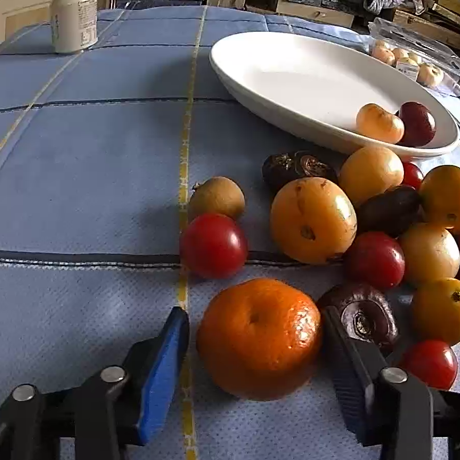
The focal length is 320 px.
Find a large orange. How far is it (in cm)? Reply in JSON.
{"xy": [260, 330], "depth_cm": 10.0}
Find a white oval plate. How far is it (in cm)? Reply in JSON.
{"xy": [309, 86], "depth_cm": 30.7}
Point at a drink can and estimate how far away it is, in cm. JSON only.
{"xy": [72, 5], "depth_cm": 26.1}
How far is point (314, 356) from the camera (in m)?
0.10
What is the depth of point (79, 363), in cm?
11.5
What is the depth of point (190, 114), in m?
0.24
